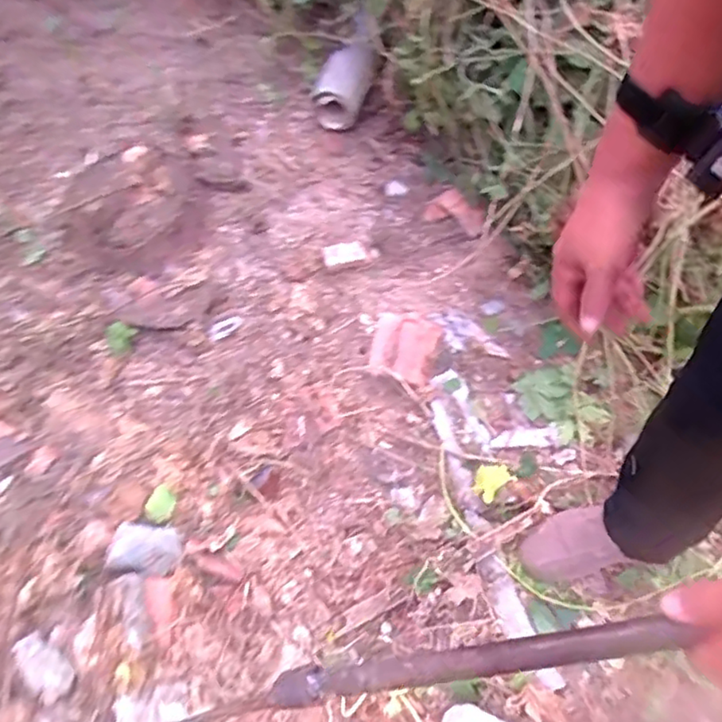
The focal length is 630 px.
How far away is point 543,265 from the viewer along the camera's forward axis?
121.3 cm

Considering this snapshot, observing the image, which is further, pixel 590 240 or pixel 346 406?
pixel 346 406

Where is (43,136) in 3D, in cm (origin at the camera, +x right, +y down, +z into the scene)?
(-73.1, -51.7, 145.4)

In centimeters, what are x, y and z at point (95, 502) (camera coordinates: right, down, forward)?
(-43.0, 23.0, 102.4)

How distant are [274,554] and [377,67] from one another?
1.01 metres

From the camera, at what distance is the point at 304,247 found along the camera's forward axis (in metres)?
1.26

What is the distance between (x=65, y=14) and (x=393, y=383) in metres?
1.15

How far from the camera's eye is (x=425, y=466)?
1060 millimetres

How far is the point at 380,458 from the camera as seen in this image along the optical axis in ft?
3.52

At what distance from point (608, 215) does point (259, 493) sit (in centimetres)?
74.2

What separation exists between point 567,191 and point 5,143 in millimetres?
1251

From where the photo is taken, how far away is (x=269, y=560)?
3.251 feet

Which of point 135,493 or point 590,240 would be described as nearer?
point 590,240

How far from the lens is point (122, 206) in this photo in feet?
3.87

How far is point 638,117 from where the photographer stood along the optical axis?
0.46 metres

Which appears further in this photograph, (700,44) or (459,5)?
(459,5)

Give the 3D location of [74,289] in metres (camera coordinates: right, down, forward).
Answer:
(-0.552, -0.139, 1.215)

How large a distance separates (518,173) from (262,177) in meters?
0.56

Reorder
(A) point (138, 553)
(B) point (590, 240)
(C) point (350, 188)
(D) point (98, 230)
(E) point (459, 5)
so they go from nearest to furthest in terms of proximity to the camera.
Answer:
1. (B) point (590, 240)
2. (A) point (138, 553)
3. (E) point (459, 5)
4. (D) point (98, 230)
5. (C) point (350, 188)

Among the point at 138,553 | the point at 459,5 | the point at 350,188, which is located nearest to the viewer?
the point at 138,553

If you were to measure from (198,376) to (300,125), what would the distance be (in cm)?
62.1

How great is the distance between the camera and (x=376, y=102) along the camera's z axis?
4.552 ft

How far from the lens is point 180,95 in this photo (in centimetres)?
143.4
